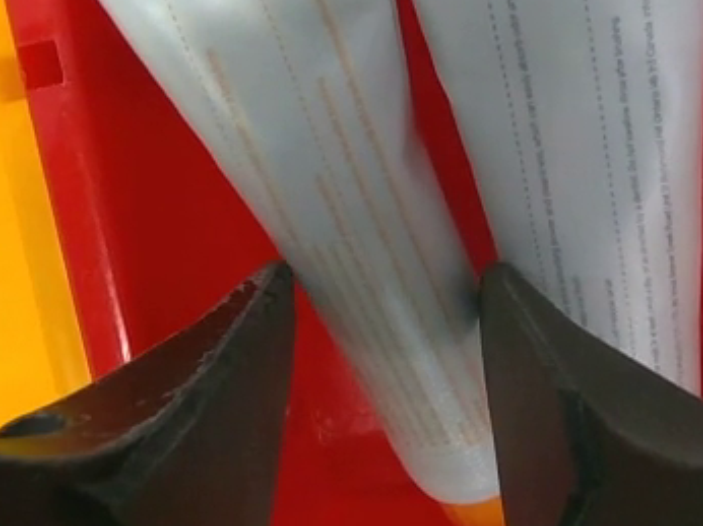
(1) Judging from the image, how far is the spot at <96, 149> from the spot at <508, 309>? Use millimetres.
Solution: 69 mm.
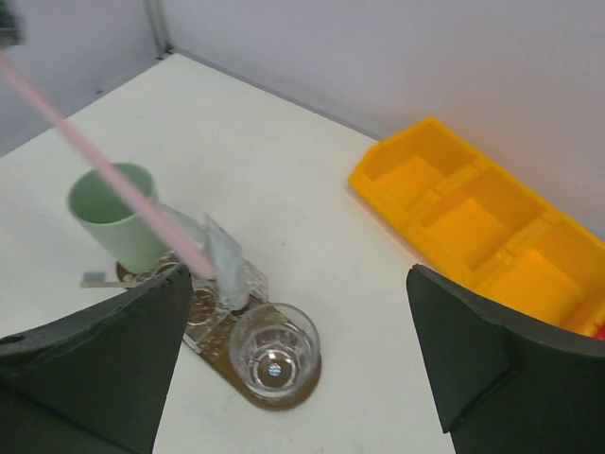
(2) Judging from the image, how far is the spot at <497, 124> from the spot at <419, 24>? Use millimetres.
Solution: 197 mm.
